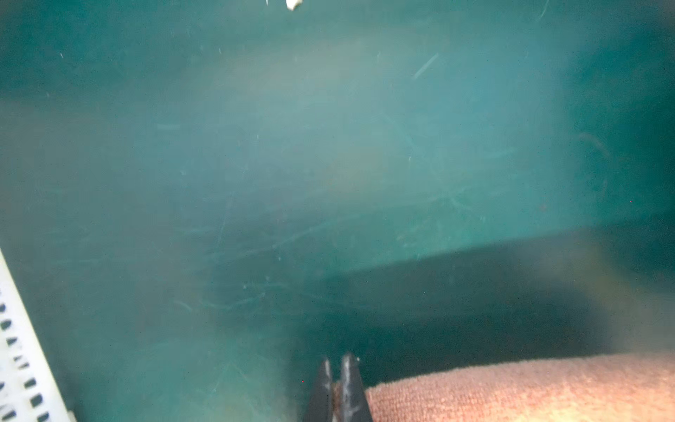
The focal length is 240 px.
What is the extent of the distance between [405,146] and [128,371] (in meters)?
0.215

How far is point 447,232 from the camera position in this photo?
149 mm

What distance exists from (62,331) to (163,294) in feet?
0.213

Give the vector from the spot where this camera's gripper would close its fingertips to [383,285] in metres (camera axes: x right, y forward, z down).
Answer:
(0.031, 0.052, -0.015)

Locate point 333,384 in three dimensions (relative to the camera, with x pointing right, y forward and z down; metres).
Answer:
(0.000, 0.139, 0.088)

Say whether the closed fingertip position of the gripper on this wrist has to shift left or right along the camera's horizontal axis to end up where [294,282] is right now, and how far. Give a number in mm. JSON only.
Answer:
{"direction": "left", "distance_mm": 24}

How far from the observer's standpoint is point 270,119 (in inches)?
6.28

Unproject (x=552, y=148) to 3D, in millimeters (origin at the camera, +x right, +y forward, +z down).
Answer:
(143, 154, -46)

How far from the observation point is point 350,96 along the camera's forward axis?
0.161 meters

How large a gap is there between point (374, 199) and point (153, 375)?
0.550 feet

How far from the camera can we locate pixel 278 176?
155mm

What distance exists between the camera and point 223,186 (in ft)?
0.506

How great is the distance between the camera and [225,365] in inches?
5.57

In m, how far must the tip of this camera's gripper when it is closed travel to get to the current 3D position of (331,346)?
0.051

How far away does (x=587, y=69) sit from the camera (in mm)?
160

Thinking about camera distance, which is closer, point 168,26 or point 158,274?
point 158,274

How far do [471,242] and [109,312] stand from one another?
229 mm

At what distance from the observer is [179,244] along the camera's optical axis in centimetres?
15.0

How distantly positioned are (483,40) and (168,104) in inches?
8.70

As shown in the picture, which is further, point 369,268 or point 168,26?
point 168,26

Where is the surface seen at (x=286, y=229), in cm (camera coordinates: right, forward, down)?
(-3.0, 15.0, 0.4)

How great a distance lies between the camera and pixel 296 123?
15.9 cm

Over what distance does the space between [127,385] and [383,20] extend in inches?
10.90

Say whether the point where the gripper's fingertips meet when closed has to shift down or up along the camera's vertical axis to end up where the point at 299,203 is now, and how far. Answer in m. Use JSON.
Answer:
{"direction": "up", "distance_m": 0.063}
